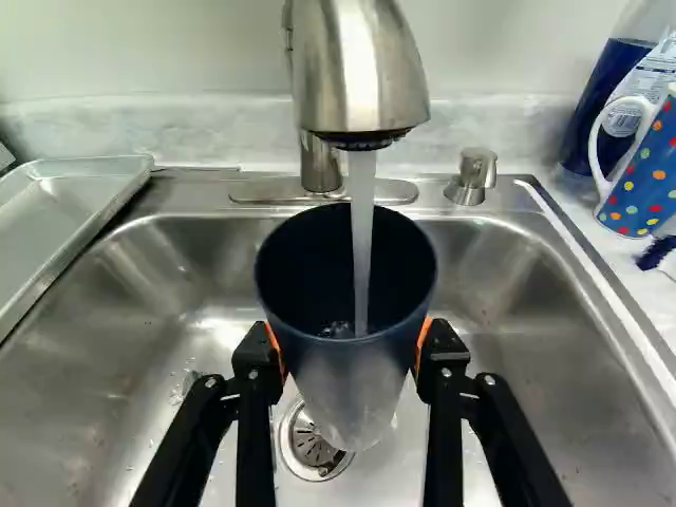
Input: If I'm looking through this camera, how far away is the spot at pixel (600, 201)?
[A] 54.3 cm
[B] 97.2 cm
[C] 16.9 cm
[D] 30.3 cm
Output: D
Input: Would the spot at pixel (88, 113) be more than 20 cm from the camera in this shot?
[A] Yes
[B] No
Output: A
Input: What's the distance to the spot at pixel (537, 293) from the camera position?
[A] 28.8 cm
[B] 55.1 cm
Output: A
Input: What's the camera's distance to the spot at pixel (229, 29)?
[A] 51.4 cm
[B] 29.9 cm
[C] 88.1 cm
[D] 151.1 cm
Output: B
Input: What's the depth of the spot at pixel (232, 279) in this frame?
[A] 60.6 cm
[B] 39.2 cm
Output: B
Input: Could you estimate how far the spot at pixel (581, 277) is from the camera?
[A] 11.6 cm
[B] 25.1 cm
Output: B
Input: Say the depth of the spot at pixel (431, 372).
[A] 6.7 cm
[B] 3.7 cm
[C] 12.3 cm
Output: C
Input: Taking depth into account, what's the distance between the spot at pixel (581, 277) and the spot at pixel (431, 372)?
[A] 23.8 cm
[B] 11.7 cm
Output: A
